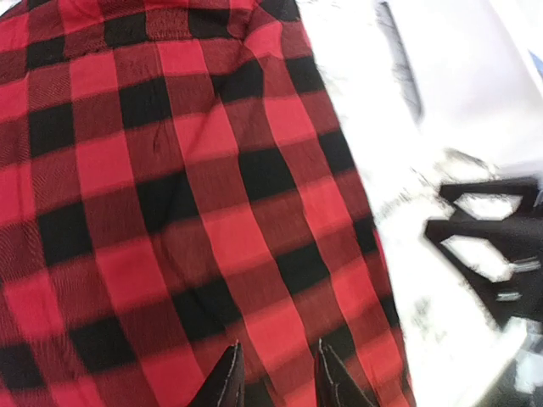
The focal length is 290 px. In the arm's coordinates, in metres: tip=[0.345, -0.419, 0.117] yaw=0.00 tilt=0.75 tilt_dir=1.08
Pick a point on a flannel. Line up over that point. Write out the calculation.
Flannel: at (185, 215)
Going straight down, the gripper lands at: (222, 317)
Error right in the image ≈ -0.026 m
Error up in the image ≈ 0.065 m
Image right, in the arm's axes = (cos(yaw), sin(yaw)) = (cos(0.00), sin(0.00)) = (1.000, 0.000)
Image up, in the arm's axes = (-sin(yaw), cos(yaw)) = (0.000, 1.000)
Move = error right × image right + error up × image up = -0.026 × (1.000, 0.000) + 0.065 × (0.000, 1.000) = (-0.026, 0.065) m
New position = tip + move = (0.345, -0.419) + (-0.026, 0.065) = (0.319, -0.354) m
Length of the move = √((-0.026)² + 0.065²) = 0.070 m
Lined up to begin with (within 0.02 m)? 0.070 ≥ 0.02, so no
